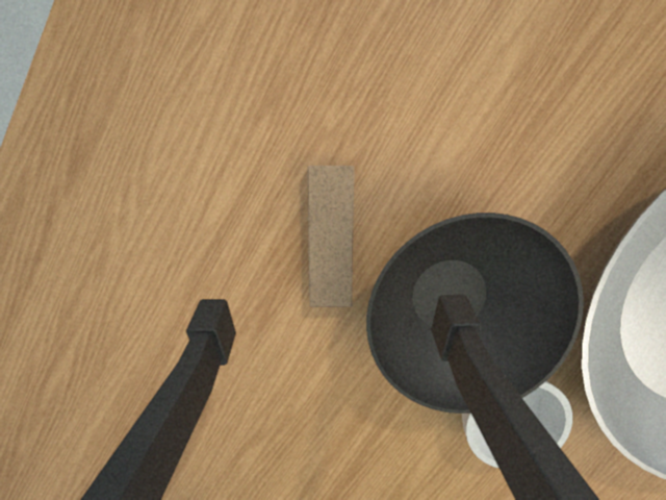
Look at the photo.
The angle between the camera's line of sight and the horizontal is 77 degrees.
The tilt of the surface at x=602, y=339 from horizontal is 27 degrees.
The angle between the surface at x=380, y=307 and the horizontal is 52 degrees.
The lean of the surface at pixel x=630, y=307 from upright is 90 degrees.
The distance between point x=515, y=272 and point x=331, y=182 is 4.8 in.
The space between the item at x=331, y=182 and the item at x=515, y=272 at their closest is 0.8 in.
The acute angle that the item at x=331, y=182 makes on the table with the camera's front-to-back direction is 3 degrees.
